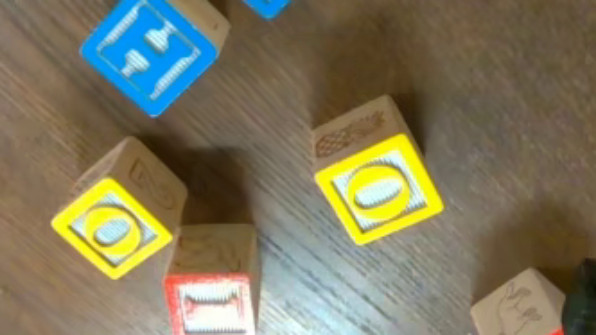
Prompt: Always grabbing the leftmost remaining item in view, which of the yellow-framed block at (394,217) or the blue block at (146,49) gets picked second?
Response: The yellow-framed block

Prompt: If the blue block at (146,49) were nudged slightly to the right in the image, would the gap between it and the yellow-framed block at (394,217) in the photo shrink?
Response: Yes

